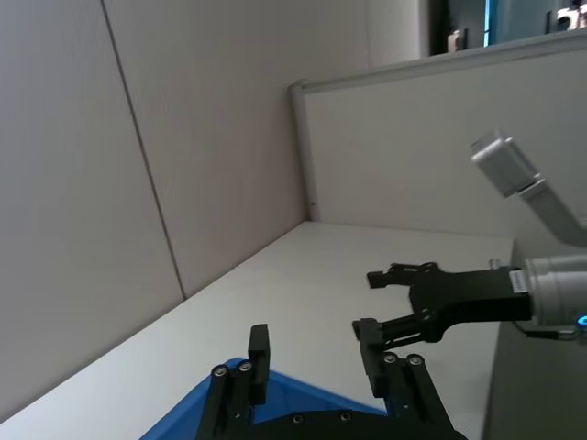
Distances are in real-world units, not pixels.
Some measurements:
1. Based on this photo, what's the distance between the point at x=316, y=333 and the point at x=319, y=129?
48.1cm
2. Estimate how far from the lens the point at x=513, y=124 is.
63.5cm
3. i need the depth for the point at x=536, y=425
68.2cm
4. What is the distance between the camera and the point at x=319, y=129?
82.8cm
5. Find the real distance, not the image one, between the point at x=327, y=241 and the point at x=513, y=124.
42.0cm
6. How far is the point at x=64, y=347 from me, looking through this camera?
47.7cm
7. What's the camera's distance to the point at x=39, y=171?
44.9cm
8. What distance separates the point at x=316, y=333 from the camera?
51.3cm
